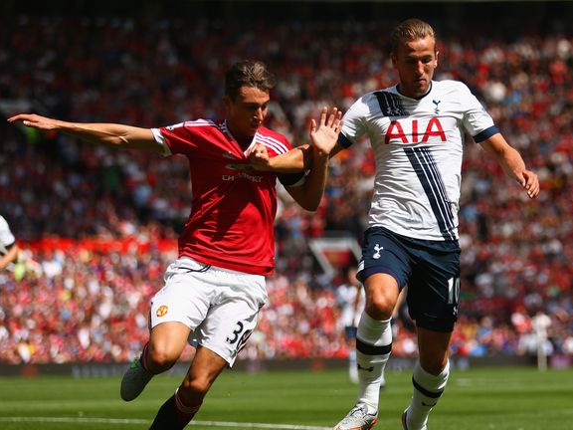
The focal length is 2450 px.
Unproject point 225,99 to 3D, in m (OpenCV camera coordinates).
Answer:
(-0.45, -0.85, 17.93)

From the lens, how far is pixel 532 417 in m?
30.3

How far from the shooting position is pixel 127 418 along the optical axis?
94.7ft

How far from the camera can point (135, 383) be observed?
56.0 feet

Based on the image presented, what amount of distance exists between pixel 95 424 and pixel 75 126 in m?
10.1

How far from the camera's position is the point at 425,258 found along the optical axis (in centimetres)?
1855

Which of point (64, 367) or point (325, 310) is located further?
point (325, 310)

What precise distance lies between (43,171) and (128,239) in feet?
20.0

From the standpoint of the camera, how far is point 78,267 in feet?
219

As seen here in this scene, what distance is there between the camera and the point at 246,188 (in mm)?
17677

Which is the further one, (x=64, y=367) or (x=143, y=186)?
(x=143, y=186)

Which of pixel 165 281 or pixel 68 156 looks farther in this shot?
pixel 68 156

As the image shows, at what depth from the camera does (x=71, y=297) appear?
6501cm

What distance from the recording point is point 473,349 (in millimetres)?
77182

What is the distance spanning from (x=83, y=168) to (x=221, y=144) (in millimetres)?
61970

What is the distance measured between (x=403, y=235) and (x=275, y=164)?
1.67 meters

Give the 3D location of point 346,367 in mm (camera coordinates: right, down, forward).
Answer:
(1758, 4461, 71484)

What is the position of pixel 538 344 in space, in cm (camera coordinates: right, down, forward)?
(797, 410, 7728)

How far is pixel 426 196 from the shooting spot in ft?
61.2

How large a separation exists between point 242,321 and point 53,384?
3464 centimetres

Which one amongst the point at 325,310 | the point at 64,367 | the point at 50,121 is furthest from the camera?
the point at 325,310

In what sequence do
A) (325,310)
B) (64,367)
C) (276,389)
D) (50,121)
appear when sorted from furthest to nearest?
(325,310), (64,367), (276,389), (50,121)

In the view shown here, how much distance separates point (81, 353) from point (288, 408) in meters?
29.3
